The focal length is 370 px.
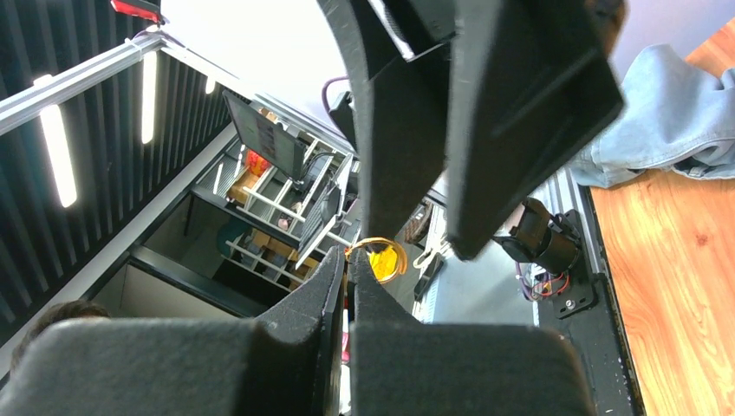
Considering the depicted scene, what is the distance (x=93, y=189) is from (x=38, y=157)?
71.3 cm

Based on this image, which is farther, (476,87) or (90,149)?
(90,149)

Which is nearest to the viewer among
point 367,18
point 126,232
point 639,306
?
point 367,18

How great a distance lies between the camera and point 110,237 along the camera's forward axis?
4.071 metres

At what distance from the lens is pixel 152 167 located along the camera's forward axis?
410.3 centimetres

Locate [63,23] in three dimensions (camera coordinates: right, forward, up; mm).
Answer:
(-1959, 2410, 1186)

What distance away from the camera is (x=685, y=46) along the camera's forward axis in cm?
61.4

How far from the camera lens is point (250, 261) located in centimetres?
480.3

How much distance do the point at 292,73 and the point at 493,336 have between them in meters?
0.864

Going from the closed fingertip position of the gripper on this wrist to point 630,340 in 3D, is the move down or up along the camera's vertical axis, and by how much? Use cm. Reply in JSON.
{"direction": "down", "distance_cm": 14.4}

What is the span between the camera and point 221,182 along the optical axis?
4662 millimetres

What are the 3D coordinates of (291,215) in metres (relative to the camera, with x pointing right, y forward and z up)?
(-0.917, 4.735, -0.123)

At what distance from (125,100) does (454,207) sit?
12.555ft

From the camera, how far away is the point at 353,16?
15.6cm

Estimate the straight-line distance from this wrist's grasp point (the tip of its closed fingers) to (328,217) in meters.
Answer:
0.742

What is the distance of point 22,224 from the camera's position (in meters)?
2.929

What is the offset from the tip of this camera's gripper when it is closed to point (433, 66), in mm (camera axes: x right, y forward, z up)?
(37, 18, 82)

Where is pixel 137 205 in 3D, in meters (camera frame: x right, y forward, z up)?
(-2.598, 4.245, -0.002)

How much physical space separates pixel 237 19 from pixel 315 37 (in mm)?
175

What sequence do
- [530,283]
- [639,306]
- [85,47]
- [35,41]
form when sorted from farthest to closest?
[85,47], [35,41], [530,283], [639,306]

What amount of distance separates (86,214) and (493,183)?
170.02 inches

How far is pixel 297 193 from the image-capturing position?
484.2cm

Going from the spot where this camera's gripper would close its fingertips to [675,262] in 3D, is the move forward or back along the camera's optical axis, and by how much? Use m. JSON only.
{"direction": "forward", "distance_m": 0.298}

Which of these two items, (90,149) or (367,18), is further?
(90,149)

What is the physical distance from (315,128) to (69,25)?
2556 mm

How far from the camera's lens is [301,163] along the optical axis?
35.38 inches

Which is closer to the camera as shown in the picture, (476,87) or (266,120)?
(476,87)
